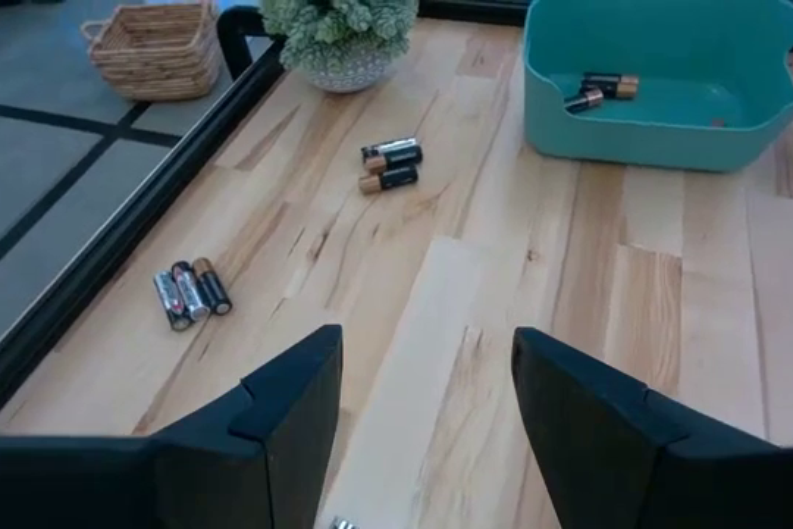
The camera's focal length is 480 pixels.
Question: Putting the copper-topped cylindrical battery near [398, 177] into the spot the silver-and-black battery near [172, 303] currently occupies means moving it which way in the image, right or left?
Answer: left

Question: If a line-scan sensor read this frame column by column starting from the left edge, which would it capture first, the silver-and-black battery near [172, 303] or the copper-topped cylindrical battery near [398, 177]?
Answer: the silver-and-black battery

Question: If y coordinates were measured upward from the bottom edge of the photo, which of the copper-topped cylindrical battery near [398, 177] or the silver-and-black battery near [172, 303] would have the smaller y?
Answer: the silver-and-black battery

